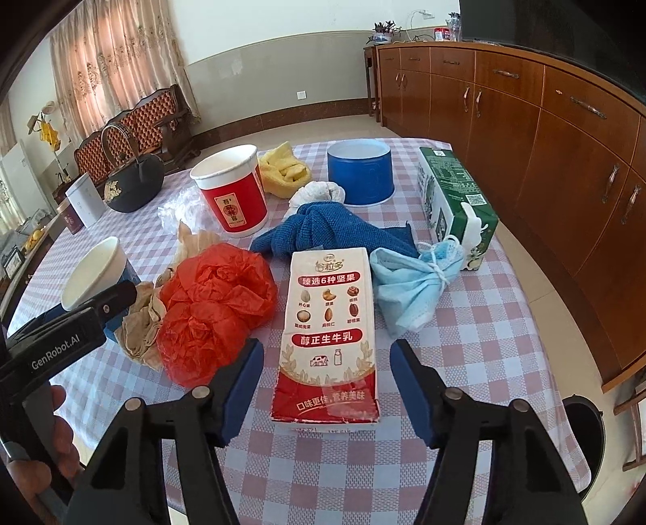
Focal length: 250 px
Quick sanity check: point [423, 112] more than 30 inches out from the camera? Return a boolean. True
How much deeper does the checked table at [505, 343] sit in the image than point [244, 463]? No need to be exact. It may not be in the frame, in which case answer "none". About 1 inch
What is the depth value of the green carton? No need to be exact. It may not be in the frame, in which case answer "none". About 6 inches
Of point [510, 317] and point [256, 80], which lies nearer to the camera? Point [510, 317]
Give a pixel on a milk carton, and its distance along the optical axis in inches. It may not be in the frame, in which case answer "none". [329, 335], 5 inches
